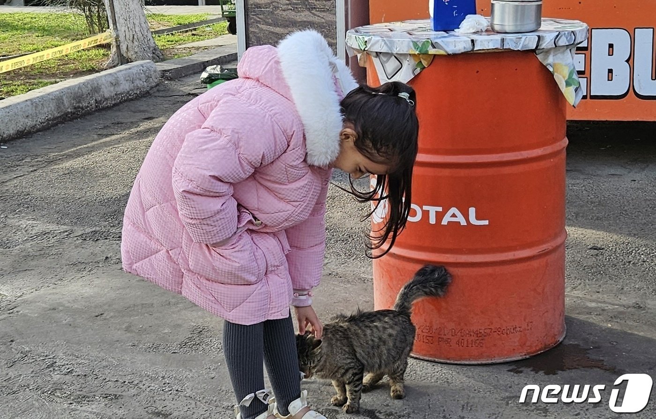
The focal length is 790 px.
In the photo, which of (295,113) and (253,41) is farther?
(253,41)

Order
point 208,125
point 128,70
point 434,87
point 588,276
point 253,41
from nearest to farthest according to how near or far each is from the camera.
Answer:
point 208,125
point 434,87
point 588,276
point 253,41
point 128,70

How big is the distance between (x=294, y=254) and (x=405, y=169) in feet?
1.59

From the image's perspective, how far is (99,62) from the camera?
10.1 m

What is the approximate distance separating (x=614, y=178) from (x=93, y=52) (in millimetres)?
7840

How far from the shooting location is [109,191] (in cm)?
526

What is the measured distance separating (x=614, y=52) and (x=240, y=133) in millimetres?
4025

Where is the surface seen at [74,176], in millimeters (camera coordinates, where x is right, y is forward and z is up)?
(-1814, 5660, 238)

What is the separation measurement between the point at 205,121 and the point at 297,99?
0.86 feet

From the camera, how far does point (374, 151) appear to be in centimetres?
217

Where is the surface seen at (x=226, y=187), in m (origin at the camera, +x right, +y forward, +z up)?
(-0.27, 2.08, 0.06)

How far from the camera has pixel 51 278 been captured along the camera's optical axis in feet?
12.9

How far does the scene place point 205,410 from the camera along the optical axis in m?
2.75

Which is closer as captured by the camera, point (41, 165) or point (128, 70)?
point (41, 165)

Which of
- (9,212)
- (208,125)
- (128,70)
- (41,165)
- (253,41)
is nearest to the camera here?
(208,125)

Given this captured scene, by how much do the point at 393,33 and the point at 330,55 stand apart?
62 cm

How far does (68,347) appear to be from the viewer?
3.23 meters

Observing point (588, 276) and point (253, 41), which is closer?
point (588, 276)

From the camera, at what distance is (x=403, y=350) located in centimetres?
274

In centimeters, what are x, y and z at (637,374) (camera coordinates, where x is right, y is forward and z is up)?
(111, 283, -59)

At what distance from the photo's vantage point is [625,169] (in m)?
5.31

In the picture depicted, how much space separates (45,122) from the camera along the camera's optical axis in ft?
23.3

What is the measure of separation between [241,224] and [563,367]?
1420 mm
